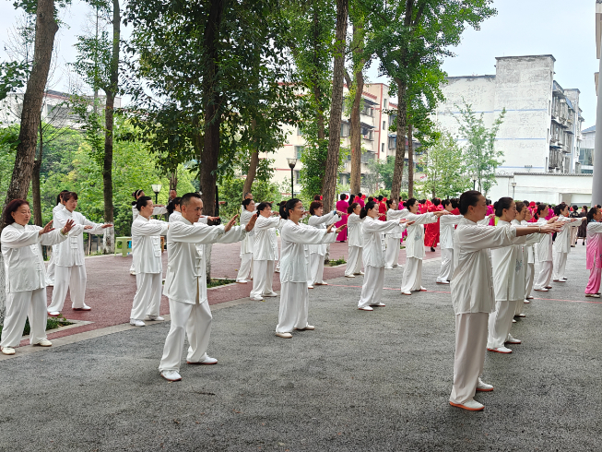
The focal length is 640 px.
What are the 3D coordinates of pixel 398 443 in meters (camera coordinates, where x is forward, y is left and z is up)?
(4.24, -0.65, -1.44)

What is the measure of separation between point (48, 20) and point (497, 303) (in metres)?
6.86

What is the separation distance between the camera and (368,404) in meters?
5.06

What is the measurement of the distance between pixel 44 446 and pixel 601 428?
3.80 metres

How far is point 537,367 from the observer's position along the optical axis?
6257 mm

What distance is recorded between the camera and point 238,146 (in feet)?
39.7

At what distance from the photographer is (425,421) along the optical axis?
4678mm

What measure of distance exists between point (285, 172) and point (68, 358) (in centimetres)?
4350

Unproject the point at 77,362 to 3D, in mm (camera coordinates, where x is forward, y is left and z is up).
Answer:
(6497, 2187, -1347)

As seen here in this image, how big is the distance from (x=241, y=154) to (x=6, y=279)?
26.1 feet

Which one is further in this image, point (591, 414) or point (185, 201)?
point (185, 201)

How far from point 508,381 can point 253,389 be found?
90.8 inches

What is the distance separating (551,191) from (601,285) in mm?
29469

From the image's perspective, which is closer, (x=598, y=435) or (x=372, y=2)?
(x=598, y=435)

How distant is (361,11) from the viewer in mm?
20557

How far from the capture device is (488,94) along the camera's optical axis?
4969 cm

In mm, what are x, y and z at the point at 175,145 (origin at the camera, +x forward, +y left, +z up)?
(11904, 2270, 1469)

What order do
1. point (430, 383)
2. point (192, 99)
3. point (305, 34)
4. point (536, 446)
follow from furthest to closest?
point (305, 34) > point (192, 99) > point (430, 383) > point (536, 446)

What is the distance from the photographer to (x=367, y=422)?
4.63 m

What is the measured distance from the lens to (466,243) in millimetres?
5074

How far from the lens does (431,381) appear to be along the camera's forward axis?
18.8 ft

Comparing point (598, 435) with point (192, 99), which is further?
point (192, 99)

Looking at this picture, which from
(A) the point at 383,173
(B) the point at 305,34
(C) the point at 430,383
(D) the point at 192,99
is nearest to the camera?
(C) the point at 430,383
